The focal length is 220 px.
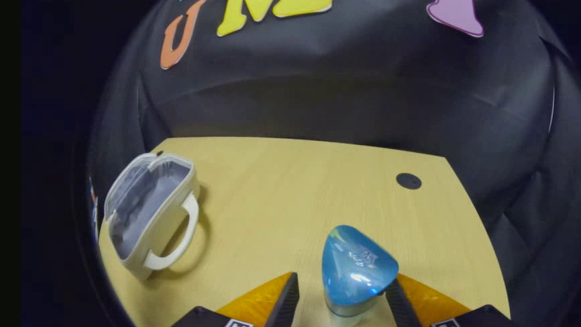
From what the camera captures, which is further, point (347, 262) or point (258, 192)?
point (258, 192)

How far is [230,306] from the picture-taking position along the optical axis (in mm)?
92

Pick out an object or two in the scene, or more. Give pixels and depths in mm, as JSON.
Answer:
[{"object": "blue-capped bottle", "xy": [356, 270], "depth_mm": 112}]

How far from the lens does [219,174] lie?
509 millimetres

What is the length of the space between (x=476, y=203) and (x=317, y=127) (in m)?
0.647

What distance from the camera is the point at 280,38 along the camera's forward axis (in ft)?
1.685

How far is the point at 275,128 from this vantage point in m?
0.672

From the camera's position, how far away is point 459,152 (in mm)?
513

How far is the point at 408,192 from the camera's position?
38.2 cm

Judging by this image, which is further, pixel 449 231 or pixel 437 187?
pixel 437 187

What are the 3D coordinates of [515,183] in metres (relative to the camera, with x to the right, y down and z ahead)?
(0.787, 0.035, 0.475)

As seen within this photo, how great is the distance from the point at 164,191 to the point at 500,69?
0.905 meters

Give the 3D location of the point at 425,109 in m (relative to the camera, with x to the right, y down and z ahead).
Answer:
(0.340, -0.180, 0.491)

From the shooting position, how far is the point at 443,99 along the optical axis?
17.96 inches

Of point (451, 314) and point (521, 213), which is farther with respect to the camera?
point (521, 213)

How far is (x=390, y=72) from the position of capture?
474mm

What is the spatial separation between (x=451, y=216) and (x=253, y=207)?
1.198ft

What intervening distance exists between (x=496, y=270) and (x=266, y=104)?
2.311ft
